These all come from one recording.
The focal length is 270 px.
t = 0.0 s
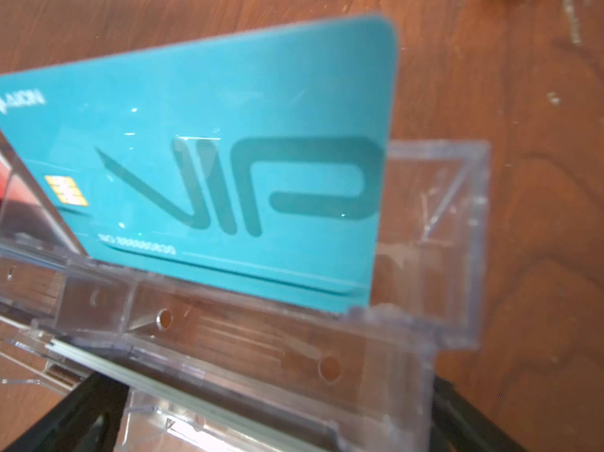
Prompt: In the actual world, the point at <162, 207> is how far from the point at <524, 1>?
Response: approx. 18.6 cm

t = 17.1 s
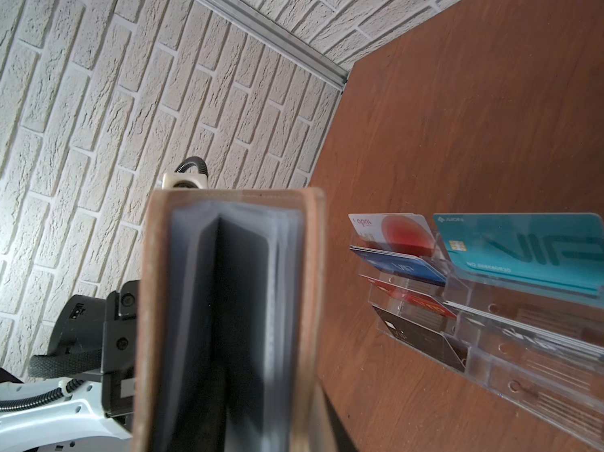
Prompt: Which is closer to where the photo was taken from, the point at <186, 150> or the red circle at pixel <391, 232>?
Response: the red circle at pixel <391, 232>

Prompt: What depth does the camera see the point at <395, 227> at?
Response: approx. 26.4 cm

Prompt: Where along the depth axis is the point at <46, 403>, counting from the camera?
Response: approx. 24.3 cm

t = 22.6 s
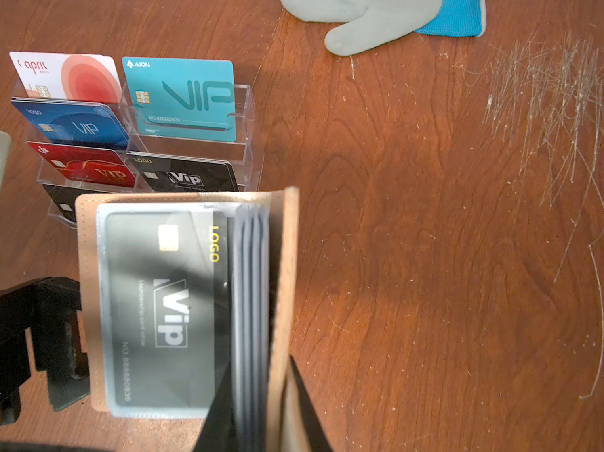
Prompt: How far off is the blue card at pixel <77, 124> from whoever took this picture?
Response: approx. 20.2 cm

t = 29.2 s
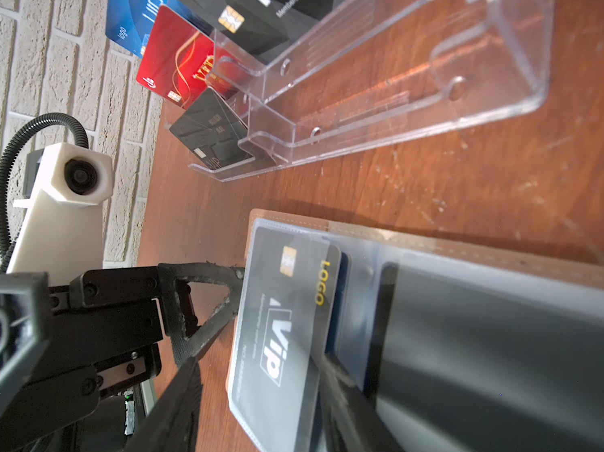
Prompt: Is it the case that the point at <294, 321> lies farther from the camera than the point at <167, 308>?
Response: nope

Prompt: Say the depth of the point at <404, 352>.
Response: approx. 8.5 cm

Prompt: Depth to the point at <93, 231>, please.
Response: approx. 15.9 cm

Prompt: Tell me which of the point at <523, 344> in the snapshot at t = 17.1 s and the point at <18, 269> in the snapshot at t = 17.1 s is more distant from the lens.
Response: the point at <18, 269> in the snapshot at t = 17.1 s

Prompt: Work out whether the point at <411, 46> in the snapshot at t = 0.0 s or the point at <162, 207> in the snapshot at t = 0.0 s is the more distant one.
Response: the point at <411, 46> in the snapshot at t = 0.0 s

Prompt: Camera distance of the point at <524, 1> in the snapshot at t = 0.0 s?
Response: approx. 14.3 cm

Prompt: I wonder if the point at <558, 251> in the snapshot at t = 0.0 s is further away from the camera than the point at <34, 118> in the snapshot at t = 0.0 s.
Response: yep

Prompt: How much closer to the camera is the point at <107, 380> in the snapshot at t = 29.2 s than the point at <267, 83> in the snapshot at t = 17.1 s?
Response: 53.6 cm

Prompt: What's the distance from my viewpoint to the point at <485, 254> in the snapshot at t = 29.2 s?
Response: approx. 8.4 cm

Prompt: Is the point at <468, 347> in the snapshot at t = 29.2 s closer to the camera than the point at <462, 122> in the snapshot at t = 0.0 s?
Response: yep

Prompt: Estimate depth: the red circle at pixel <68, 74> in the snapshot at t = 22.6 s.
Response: approx. 18.6 cm

